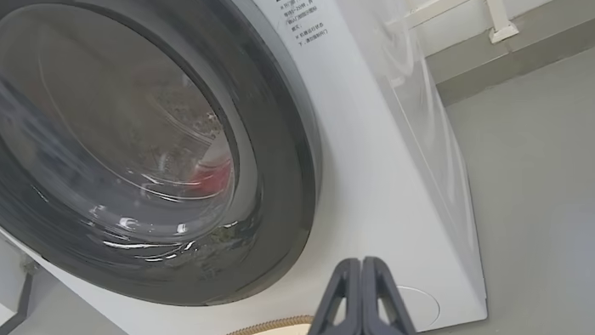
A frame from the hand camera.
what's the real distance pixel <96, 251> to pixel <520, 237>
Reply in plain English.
About 60.8 centimetres, straight-line.
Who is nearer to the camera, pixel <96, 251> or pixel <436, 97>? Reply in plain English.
Pixel <96, 251> is nearer.
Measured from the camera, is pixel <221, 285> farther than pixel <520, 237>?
No
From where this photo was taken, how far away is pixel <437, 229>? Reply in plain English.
43.3 centimetres or so.
